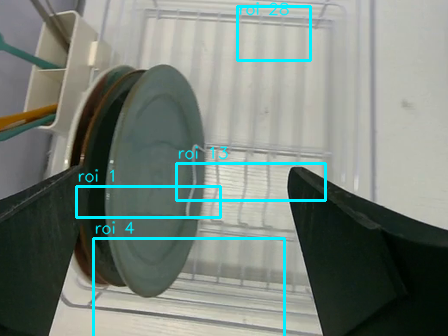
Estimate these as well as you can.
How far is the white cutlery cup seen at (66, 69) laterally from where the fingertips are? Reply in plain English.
I need to move sideways to line up with the white cutlery cup seen at (66, 69), and the move is 5.1 inches left.

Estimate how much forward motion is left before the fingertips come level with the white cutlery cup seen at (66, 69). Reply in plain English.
The forward offset of the white cutlery cup seen at (66, 69) from the gripper's fingertips along the gripper's axis is 7.1 inches.

